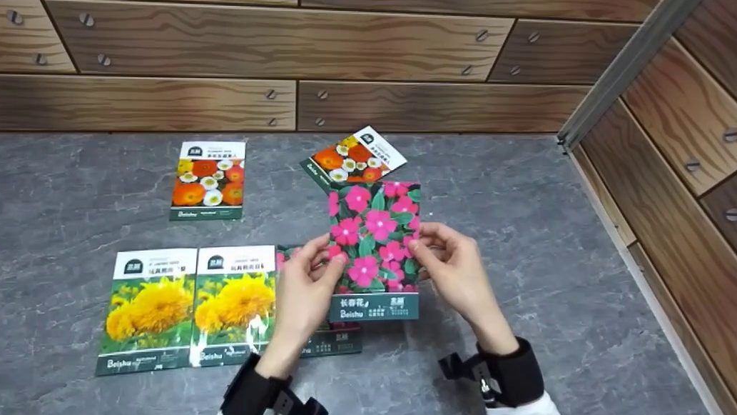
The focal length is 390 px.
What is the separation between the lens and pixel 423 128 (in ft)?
2.681

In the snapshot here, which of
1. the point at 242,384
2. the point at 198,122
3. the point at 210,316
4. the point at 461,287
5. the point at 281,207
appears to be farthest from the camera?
the point at 198,122

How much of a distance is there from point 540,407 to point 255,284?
38.6 centimetres

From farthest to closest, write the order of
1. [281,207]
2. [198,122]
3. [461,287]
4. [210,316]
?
[198,122], [281,207], [210,316], [461,287]

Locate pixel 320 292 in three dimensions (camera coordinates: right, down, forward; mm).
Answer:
(-54, 94, 421)

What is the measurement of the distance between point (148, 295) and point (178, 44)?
15.26 inches

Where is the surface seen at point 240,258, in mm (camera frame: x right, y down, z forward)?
(-195, 77, 574)

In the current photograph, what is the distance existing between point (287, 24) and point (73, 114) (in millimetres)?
428

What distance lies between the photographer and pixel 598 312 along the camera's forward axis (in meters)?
0.639

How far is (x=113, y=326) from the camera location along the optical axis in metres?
0.489

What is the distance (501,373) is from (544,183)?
1.522 ft

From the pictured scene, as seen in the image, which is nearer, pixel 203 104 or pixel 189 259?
pixel 189 259

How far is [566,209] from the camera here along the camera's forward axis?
0.754 meters

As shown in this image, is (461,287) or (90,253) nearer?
(461,287)

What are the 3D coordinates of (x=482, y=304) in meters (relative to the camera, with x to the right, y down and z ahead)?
(0.124, 0.107, 0.436)

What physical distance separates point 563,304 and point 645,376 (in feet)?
0.451

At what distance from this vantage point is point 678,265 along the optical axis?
2.265ft

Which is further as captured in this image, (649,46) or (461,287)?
(649,46)

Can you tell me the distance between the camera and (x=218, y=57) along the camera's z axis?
0.618 meters

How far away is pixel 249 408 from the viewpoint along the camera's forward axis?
1.204ft

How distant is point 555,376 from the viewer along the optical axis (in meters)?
0.566

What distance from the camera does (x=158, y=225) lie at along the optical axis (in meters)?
0.584

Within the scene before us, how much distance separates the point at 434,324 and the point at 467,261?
0.166 meters
